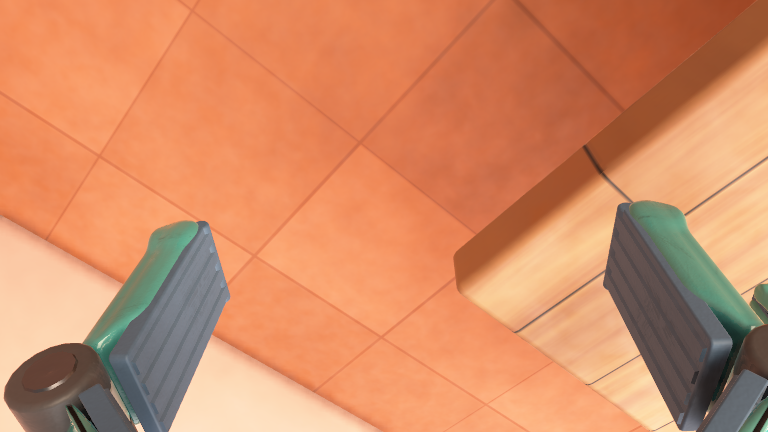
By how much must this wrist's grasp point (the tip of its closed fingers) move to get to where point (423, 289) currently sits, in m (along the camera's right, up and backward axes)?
(0.091, -0.173, -1.208)

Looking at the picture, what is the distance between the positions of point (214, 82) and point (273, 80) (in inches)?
4.64

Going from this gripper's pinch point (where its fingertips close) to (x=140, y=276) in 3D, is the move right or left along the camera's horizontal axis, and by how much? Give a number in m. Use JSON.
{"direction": "left", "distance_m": 0.058}

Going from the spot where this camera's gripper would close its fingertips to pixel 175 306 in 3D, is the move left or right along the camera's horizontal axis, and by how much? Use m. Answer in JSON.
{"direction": "left", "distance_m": 0.050}

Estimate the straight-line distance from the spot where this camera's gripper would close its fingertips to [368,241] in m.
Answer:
1.136

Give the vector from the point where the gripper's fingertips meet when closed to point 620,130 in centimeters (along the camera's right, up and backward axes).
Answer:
(15.0, 6.5, -22.3)

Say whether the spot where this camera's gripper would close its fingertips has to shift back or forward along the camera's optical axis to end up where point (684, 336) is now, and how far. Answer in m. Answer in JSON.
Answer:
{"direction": "back", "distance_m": 0.039}

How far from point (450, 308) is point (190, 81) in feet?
2.630

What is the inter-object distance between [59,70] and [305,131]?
49.2cm

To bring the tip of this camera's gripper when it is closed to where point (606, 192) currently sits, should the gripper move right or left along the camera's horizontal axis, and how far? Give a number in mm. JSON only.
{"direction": "right", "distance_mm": 138}

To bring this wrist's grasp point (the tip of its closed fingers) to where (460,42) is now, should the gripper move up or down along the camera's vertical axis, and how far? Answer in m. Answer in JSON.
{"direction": "up", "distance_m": 0.332}

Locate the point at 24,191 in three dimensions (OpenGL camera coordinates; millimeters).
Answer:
(-811, 55, -1227)

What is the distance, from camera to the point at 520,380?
1.512m

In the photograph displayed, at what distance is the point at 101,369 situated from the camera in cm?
9.6

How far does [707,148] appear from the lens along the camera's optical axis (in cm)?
33.4

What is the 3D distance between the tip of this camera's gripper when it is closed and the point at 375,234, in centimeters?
112.3

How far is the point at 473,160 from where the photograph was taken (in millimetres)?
1146

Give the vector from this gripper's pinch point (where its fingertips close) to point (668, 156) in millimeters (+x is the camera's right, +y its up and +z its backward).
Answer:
(170, 46, -202)

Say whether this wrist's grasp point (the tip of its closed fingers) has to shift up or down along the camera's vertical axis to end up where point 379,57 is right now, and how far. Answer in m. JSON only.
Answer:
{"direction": "up", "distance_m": 0.310}

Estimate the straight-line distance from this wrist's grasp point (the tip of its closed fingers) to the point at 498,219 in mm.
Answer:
291
